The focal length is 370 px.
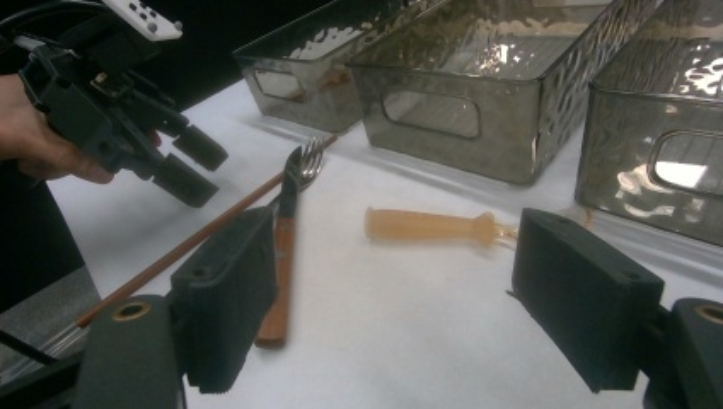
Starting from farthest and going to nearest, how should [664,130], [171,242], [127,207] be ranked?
[127,207] → [171,242] → [664,130]

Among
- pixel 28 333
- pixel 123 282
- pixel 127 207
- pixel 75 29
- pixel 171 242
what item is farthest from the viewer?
pixel 28 333

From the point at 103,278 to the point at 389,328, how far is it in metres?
0.235

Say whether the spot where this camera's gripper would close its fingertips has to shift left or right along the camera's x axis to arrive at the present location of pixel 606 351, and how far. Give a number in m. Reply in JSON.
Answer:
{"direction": "right", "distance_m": 0.038}

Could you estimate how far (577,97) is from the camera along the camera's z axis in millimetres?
254

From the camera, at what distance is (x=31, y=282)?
1.206 metres

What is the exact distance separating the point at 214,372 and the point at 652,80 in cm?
34.2

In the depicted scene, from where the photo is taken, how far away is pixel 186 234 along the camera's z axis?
0.304m

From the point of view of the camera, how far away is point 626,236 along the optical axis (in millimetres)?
202

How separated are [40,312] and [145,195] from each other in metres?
1.253

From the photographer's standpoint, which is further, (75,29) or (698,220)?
(75,29)

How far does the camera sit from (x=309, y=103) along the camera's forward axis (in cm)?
36.2

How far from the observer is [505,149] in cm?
23.7

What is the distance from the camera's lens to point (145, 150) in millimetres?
247

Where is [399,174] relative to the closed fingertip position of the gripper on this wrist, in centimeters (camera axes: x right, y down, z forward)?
(2.2, -3.0, 18.1)

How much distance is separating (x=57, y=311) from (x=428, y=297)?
147.7 cm

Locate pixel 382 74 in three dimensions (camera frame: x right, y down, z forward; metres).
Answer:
(0.016, -0.095, 0.269)

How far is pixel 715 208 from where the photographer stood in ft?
0.563

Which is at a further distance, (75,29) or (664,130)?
(75,29)

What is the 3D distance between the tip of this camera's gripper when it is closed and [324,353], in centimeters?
11.2

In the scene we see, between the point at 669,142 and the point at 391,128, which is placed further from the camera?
the point at 391,128

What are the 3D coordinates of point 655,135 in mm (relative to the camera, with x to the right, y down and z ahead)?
(136, -32, 170)

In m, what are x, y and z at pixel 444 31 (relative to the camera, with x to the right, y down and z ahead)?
(0.085, -0.178, 0.379)

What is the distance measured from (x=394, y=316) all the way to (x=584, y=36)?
0.669ft

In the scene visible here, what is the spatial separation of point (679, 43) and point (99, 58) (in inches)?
17.43

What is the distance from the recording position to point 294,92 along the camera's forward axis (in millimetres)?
369

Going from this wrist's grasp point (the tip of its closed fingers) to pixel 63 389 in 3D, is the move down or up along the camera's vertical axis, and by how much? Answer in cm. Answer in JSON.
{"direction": "down", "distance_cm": 2.2}
